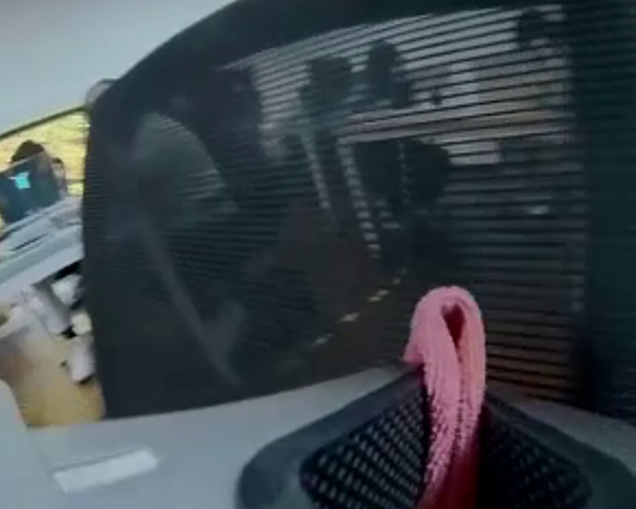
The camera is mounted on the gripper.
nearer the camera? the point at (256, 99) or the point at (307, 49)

point at (307, 49)

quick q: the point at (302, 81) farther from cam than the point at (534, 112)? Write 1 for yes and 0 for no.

1

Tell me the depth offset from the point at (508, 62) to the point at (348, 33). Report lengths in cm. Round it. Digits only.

5

